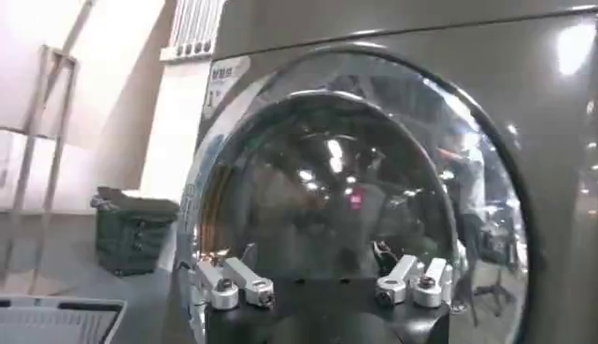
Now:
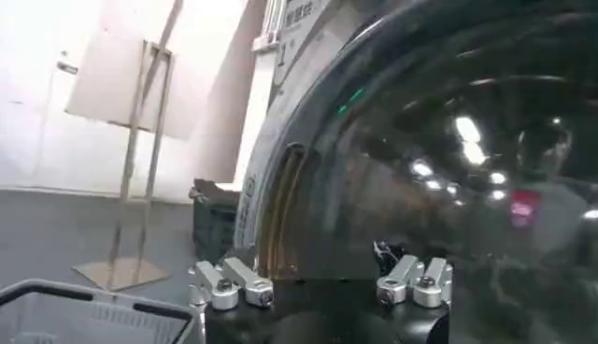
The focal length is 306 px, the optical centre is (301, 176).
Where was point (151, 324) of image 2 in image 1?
[79, 321]
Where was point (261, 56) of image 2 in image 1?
[169, 66]
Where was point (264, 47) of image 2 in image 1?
[173, 58]
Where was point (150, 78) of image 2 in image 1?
[52, 84]
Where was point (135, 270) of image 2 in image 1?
[29, 286]
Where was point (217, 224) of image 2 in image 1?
[126, 231]
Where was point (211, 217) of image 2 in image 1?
[120, 224]
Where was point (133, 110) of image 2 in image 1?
[30, 117]
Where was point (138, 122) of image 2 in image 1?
[37, 130]
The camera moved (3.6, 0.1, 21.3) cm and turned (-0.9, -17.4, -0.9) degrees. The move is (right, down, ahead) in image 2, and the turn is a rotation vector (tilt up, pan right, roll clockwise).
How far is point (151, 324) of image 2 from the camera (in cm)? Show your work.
Same point in image 1: (79, 321)
Lens distortion: small
Corrected for the turn = (79, 321) rotated by (0.9, 17.4, 0.9) degrees = (197, 292)
Disparity in x = 197 - 151 = 46 px
Pixels from centre = 197 - 301 = -104 px
Depth = (focal length * move right - pixels from centre * move ahead) / disparity = (306 * 3.6 - (-104) * 21.3) / 46 = (1101.6 - (-2215.2)) / 46 = 3316.8 / 46 = 72.1 cm
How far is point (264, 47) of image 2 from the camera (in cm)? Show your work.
Same point in image 1: (173, 58)
Lens distortion: small
Corrected for the turn = (173, 58) rotated by (0.9, 17.4, 0.9) degrees = (274, 60)
Disparity in y = 60 - 47 = 13 px
Pixels from centre = 60 - 176 = -116 px
Depth = (focal length * move down - pixels from centre * move ahead) / disparity = (306 * 0.1 - (-116) * 21.3) / 13 = (30.6 - (-2470.8)) / 13 = 2501.4 / 13 = 192.4 cm
